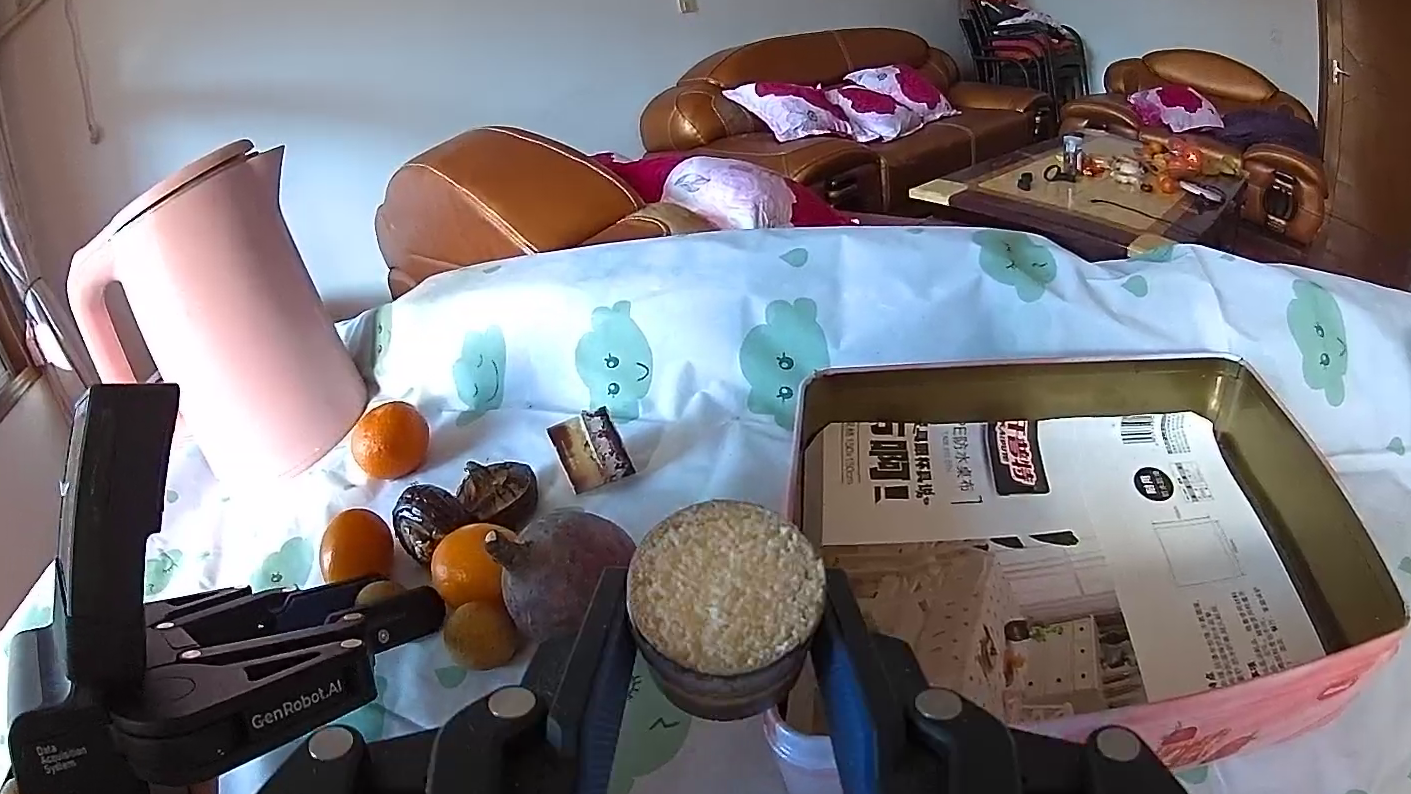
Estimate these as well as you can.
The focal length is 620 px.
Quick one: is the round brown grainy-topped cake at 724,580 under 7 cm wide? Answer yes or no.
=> Yes
